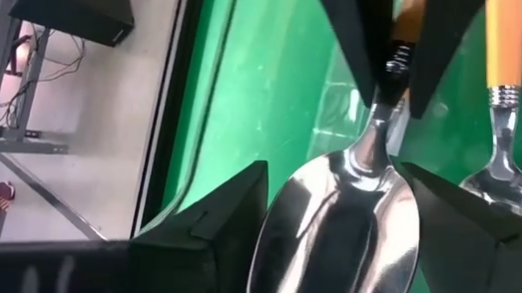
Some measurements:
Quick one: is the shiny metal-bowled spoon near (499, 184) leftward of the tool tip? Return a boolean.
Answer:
False
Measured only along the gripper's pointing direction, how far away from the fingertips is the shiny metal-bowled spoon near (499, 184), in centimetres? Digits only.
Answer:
3.0
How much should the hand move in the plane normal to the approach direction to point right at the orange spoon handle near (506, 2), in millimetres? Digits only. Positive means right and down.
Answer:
[+84, -55]
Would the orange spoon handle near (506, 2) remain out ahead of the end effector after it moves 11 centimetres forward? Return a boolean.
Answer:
False
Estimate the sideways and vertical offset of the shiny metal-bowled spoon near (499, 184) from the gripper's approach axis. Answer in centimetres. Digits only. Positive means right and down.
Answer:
[+7.8, +2.2]
